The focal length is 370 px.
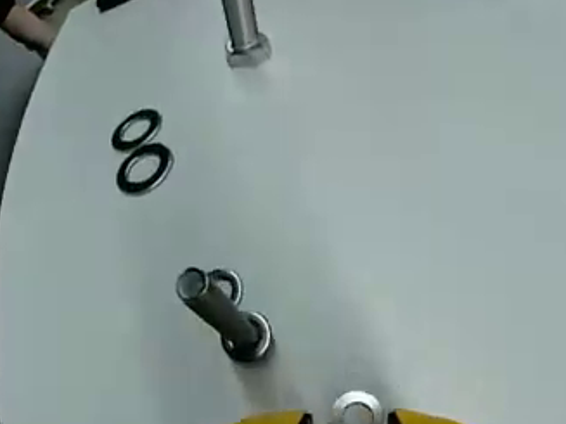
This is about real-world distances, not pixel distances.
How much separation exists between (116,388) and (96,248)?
0.243 feet

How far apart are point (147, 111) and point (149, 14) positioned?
0.195 meters

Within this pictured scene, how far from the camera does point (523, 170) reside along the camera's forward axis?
15.9cm

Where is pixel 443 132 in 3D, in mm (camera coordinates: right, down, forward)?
(84, -44, 179)

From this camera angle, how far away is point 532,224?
142 mm

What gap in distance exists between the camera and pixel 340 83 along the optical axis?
0.695 ft

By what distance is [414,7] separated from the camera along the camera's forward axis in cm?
26.5

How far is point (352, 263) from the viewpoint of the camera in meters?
0.146

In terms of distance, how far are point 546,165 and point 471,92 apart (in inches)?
2.58

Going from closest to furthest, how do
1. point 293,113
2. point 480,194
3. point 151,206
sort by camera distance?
point 480,194 < point 151,206 < point 293,113

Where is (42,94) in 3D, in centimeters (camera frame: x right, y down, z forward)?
(-24.5, -12.3, 29.7)

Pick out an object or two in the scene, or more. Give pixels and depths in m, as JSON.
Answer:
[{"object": "washer", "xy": [357, 417], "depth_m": 0.112}, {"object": "upright threaded stud", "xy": [237, 14], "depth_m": 0.210}]

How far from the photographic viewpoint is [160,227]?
173 mm

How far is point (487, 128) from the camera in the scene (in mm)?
177

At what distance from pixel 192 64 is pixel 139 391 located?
0.219 metres

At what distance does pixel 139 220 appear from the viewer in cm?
17.8

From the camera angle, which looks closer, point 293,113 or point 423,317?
point 423,317
